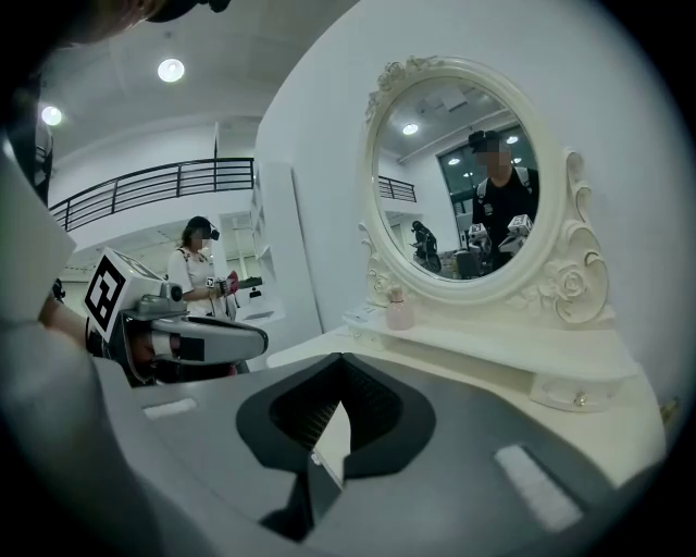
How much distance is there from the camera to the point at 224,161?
2522mm

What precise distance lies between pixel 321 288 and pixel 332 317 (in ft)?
0.671

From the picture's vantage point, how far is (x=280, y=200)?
1.068 meters

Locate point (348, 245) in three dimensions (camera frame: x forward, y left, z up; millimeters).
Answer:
(728, -6, 137)

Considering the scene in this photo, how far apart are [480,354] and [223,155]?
4.722 metres

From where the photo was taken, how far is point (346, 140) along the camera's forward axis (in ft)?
1.862

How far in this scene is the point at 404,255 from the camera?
19.88 inches

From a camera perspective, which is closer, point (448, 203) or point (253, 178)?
point (448, 203)

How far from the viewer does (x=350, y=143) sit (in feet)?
1.803

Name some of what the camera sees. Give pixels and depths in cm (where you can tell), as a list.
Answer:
- bottle [399,309]: 40.8 cm
- person [200,268]

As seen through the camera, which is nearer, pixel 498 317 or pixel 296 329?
pixel 498 317

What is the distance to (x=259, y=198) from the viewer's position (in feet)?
3.835

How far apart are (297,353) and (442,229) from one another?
0.617m

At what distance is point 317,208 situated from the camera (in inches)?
36.45

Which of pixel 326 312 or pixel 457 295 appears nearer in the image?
pixel 457 295

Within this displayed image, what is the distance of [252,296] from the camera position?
6.894 ft

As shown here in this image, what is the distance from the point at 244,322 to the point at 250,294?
3.840 feet

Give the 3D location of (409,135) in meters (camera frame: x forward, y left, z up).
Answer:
(0.383, -0.184, 0.415)
